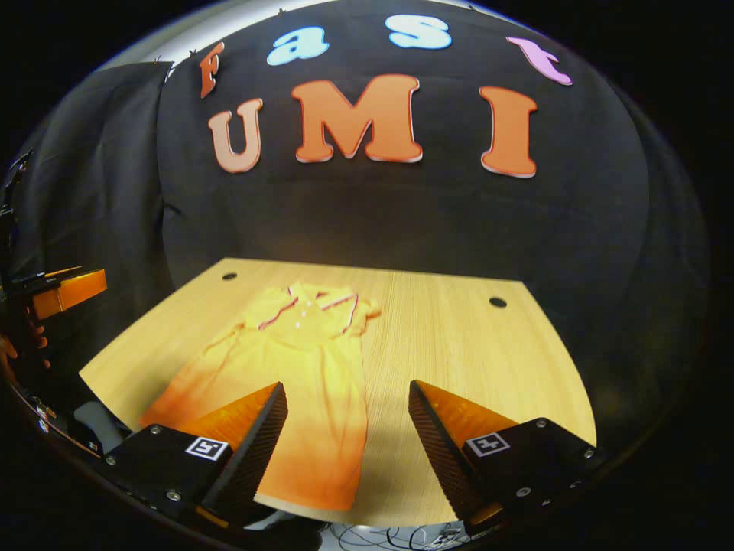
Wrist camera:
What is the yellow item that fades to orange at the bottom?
A dress with a collar

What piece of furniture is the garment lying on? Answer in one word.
Table

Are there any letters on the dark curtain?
Yes, there are colourful letters on the dark curtain.

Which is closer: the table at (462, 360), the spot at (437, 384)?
the spot at (437, 384)

